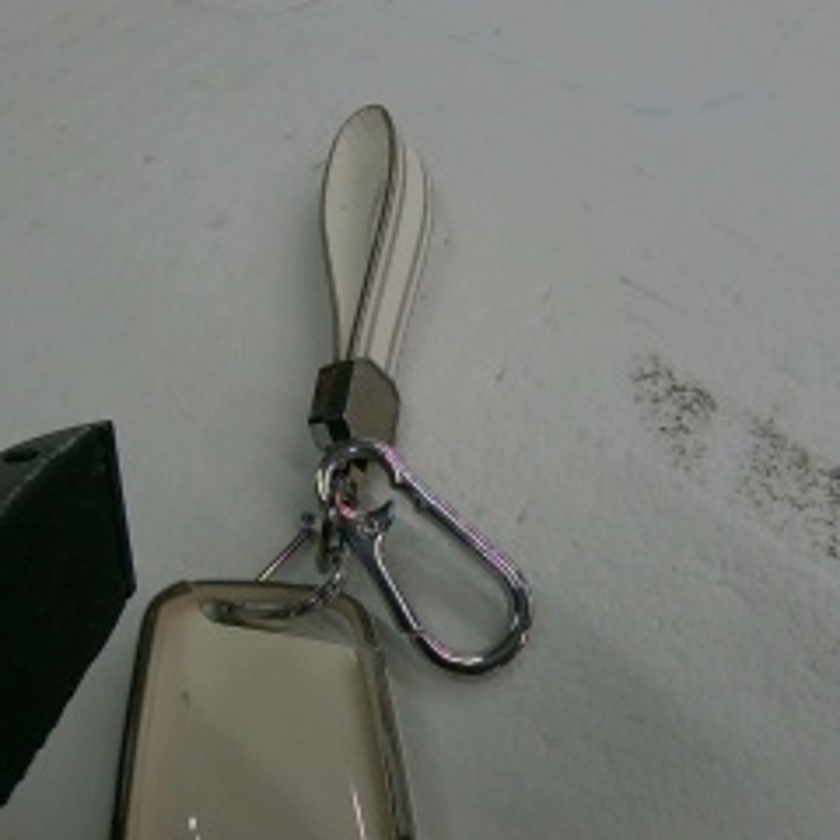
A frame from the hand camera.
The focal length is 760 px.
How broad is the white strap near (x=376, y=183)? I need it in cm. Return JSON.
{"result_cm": 2.1}

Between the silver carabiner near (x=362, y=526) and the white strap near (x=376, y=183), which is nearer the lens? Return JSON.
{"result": "silver carabiner"}

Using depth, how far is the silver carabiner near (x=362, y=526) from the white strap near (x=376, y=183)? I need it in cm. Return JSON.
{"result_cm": 8.2}

